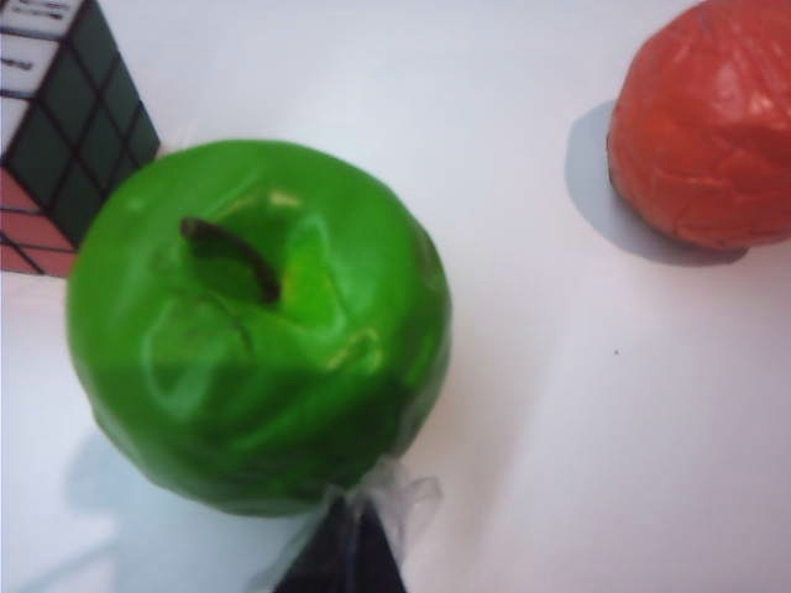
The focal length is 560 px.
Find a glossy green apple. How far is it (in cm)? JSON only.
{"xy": [260, 323], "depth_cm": 9.7}
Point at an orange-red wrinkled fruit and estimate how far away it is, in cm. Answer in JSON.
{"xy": [706, 124], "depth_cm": 14.5}
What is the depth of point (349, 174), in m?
0.116
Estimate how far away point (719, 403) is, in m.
0.173
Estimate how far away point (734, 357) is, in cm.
18.0
